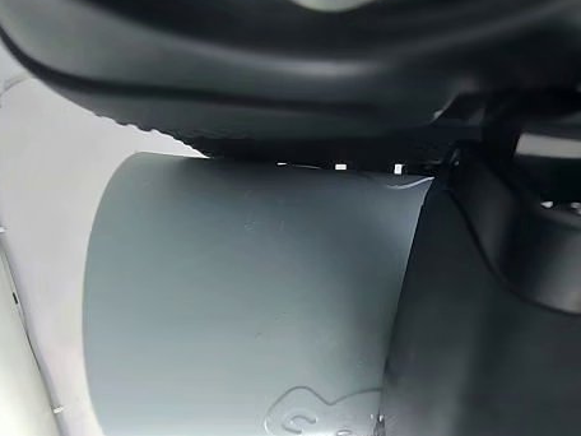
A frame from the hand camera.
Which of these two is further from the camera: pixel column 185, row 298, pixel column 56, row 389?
Pixel column 56, row 389
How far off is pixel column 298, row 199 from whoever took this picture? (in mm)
96mm
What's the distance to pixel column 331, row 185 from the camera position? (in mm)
98mm
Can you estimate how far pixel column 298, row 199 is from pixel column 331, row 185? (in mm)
9mm
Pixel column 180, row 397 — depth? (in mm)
90mm
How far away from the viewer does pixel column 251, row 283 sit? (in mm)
89mm
